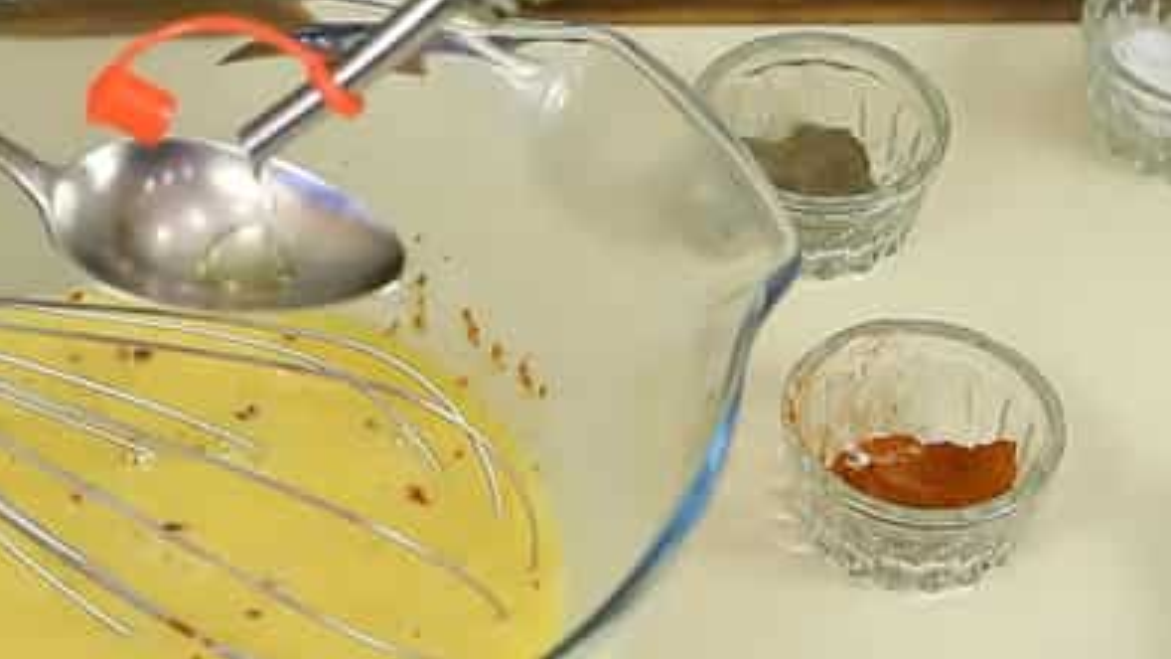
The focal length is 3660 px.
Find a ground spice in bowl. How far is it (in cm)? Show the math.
Location: (928, 469)
Edge pixels: (832, 469), (1017, 472)
Span in pixels = √((1017 - 832)² + (472 - 469)²) = 185 px
Physical span ≈ 3.8 cm
Depth = focal length · physical span / span in pixels = 3660 · 3.8 / 185 = 75.2 cm
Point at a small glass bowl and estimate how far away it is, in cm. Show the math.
Location: (925, 410)
Edge pixels: (847, 571), (978, 335)
Span in pixels = √((978 - 847)² + (571 - 335)²) = 270 px
Physical span ≈ 5.7 cm
Depth = focal length · physical span / span in pixels = 3660 · 5.7 / 270 = 77.3 cm
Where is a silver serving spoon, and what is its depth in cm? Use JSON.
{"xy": [84, 207], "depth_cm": 69.3}
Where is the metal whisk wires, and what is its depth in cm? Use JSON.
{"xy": [13, 371], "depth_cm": 77.2}
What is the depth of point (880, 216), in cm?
80.2
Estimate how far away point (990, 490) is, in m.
0.752
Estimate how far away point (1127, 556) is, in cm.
76.1
